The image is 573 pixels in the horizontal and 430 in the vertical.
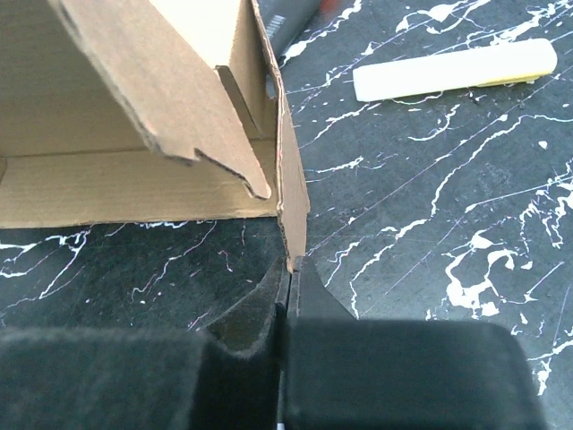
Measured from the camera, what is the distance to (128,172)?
0.19m

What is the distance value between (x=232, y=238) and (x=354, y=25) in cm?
17.4

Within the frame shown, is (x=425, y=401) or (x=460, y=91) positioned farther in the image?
(x=460, y=91)

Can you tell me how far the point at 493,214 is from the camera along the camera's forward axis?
19.5 cm

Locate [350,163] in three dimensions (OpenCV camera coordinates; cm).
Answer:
(3.7, -2.9, 22.0)

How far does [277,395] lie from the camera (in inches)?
2.69

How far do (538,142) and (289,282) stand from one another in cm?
18.3

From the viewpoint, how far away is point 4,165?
202 millimetres

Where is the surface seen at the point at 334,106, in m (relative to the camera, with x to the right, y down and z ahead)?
(0.030, -0.067, 0.240)

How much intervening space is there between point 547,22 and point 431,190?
15.7 cm

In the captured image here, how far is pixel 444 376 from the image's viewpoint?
3.0 cm

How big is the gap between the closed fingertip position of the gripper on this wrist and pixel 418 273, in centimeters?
7.4

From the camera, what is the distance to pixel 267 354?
58 millimetres

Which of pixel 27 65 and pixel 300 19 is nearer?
pixel 27 65

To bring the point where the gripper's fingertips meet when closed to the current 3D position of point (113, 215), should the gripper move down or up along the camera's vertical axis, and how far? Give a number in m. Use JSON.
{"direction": "up", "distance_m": 0.019}

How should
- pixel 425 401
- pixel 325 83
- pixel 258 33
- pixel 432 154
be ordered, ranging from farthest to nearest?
pixel 325 83
pixel 432 154
pixel 258 33
pixel 425 401

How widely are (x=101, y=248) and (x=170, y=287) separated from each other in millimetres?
48

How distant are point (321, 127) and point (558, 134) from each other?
13.6cm

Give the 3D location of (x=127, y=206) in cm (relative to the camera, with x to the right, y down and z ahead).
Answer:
(-7.5, -0.4, 18.8)

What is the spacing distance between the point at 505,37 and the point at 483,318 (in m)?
0.19

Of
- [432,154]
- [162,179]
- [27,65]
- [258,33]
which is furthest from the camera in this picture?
[432,154]

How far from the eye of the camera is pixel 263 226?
0.689 feet

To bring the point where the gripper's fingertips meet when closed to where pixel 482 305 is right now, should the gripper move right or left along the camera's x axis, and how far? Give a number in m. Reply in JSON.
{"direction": "right", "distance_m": 0.090}

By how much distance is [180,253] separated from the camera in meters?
0.21

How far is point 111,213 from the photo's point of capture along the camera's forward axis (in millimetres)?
190

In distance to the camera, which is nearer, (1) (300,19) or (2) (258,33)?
(2) (258,33)

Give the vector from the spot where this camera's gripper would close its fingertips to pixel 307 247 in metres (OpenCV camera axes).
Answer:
(0.009, -0.002, 0.053)
